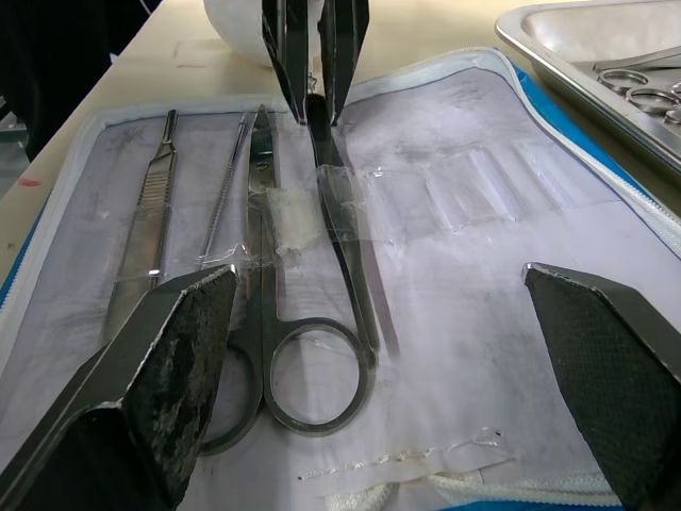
[request] How much distance lies between the surface at (304,302) and the surface at (599,356), point to point?
Options: 0.8cm | 1.5cm | 6.1cm | 3.1cm
[reply] 6.1cm
[request] The surface at (304,302) — depth?
Options: 3.2cm | 1.8cm | 5.7cm | 10.2cm
[reply] 10.2cm
[request] Compare the depth of the surface at (113,129) and the surface at (352,274). Which is farther?
Options: the surface at (352,274) | the surface at (113,129)
[reply] the surface at (113,129)
[request] How far does the camera sit from the surface at (347,449)?
Options: 17.0cm | 3.7cm | 7.9cm | 1.7cm
[reply] 7.9cm
[request] Of the surface at (617,55) and the surface at (155,207), which lies nearer to the camera?
Options: the surface at (155,207) | the surface at (617,55)
[reply] the surface at (155,207)
[request] Check whether the distance from the camera to the surface at (599,356) exceeds 10cm.
Options: No | Yes
[reply] No
[request] How far is the surface at (155,207) away from the surface at (113,129)?
Options: 3.7cm | 6.6cm | 2.1cm
[reply] 6.6cm
